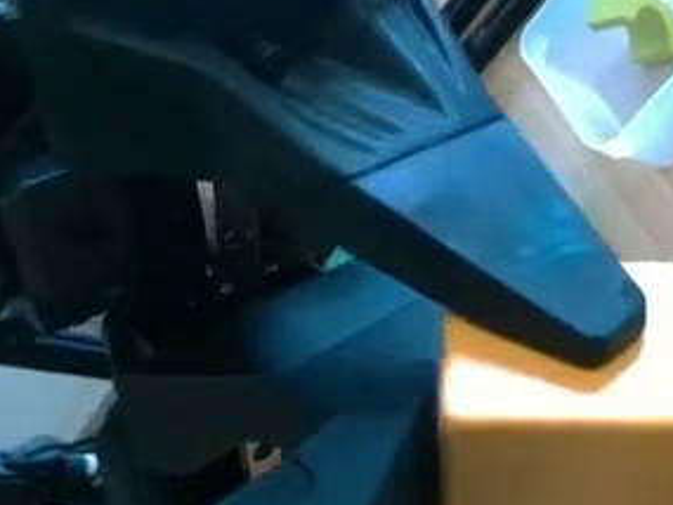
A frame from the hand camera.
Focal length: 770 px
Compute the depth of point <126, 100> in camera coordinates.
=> 10.6 cm.
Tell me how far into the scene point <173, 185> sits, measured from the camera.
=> 14.0 cm.
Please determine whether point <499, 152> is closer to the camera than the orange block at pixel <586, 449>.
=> No.
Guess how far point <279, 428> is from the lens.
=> 13.3 cm.
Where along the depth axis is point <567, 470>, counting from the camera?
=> 7.9 cm.
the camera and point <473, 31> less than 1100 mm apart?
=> Yes.
